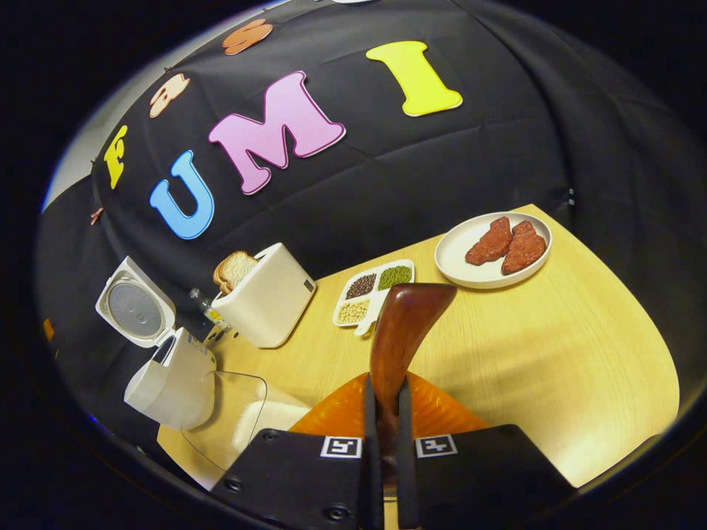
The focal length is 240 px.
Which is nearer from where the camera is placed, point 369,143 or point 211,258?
point 369,143

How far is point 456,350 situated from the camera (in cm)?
23.3

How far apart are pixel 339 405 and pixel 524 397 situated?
0.174 metres

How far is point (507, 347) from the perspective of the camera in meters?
0.195

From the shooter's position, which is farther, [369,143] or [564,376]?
[369,143]

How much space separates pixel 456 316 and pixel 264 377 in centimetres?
36.5

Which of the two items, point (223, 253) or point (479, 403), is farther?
point (223, 253)

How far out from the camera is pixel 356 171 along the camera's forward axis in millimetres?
552

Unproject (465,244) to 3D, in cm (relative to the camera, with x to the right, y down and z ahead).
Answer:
(19.7, -4.2, 38.1)

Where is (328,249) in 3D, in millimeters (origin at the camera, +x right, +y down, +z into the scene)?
(-75, -52, 685)

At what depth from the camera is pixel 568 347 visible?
14.4 centimetres

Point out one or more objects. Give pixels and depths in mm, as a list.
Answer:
- wooden spoon (402,327): 92 mm

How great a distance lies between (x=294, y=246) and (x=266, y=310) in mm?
310

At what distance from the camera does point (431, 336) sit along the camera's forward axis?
27.4 cm

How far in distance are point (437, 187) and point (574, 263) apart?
0.405 metres

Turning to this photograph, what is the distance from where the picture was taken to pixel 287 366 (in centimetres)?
37.5

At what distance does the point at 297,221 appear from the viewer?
0.653 m

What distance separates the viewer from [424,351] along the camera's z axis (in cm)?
25.9
